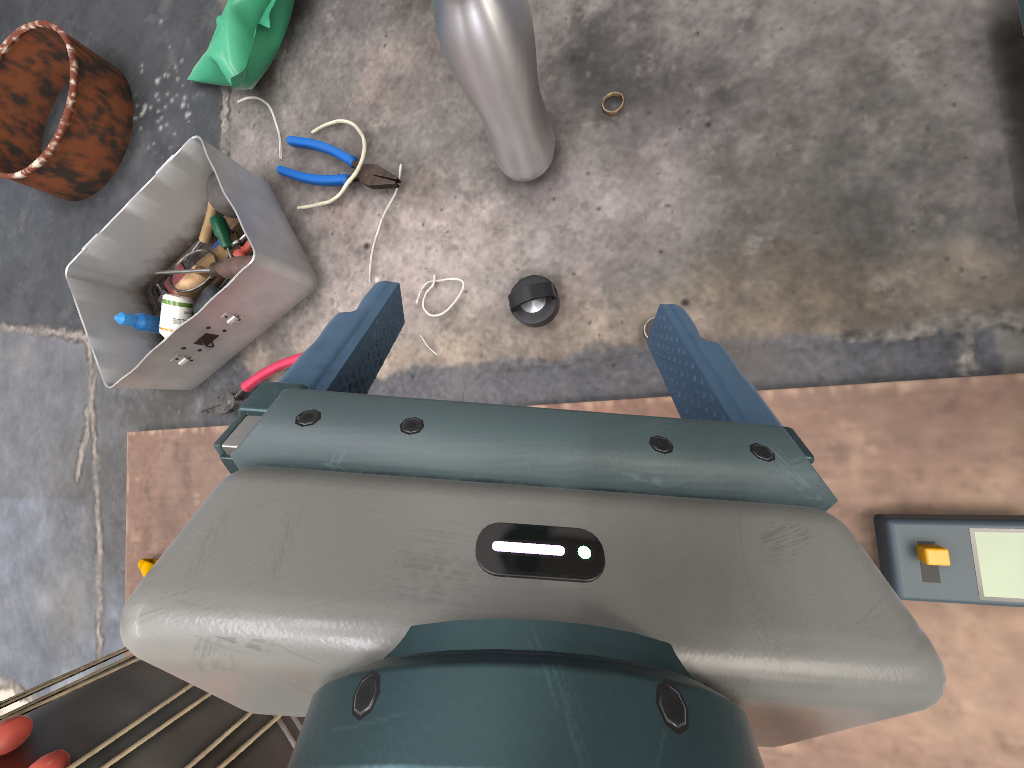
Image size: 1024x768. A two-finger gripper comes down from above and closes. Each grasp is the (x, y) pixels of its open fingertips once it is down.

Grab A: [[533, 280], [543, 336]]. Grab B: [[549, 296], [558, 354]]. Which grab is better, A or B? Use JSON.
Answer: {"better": "A", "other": "finger_hits_object"}

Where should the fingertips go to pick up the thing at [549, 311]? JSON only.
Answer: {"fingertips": [[516, 328], [555, 279]]}

